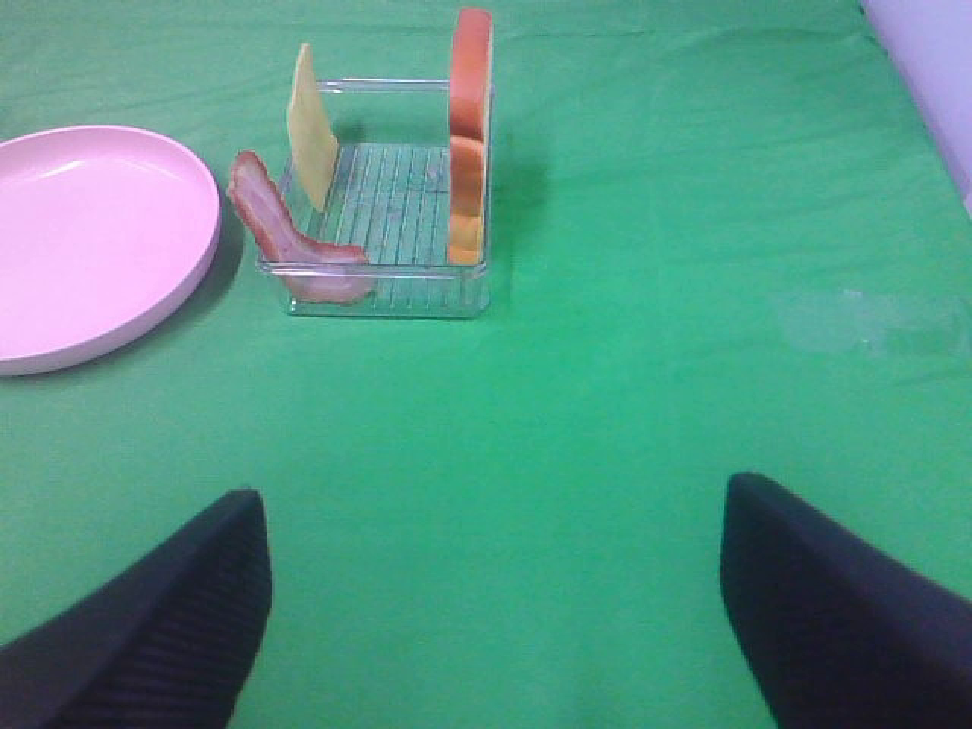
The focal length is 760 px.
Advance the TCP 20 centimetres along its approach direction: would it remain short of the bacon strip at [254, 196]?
yes

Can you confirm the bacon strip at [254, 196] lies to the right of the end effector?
no

